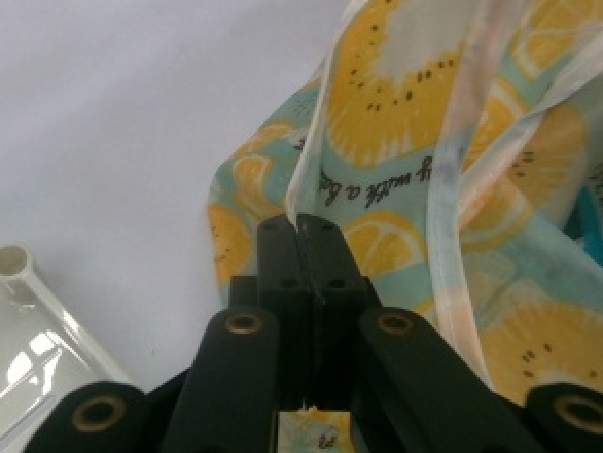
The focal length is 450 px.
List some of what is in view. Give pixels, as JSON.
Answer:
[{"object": "bag", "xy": [420, 141]}]

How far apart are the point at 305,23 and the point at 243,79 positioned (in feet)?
0.239

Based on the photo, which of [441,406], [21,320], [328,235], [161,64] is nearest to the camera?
[441,406]

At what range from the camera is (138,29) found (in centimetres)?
26.6

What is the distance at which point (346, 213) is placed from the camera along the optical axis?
12.7 cm

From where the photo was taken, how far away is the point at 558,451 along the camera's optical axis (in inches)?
2.17

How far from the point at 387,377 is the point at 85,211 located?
19.8 cm

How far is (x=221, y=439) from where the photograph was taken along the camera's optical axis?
5.0cm

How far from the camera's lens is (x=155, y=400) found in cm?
6.0

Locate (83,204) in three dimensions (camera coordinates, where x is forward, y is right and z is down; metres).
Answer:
(0.217, -0.111, -0.011)

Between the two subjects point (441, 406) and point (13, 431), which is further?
point (13, 431)

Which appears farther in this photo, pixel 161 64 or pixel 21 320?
pixel 161 64

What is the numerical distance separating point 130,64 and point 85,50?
27mm

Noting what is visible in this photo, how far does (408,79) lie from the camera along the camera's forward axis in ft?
0.392

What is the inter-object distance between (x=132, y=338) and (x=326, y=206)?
130 millimetres

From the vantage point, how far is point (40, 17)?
0.803 ft

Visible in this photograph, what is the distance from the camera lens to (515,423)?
5.4cm

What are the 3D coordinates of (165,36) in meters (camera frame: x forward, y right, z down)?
(0.271, -0.085, -0.119)
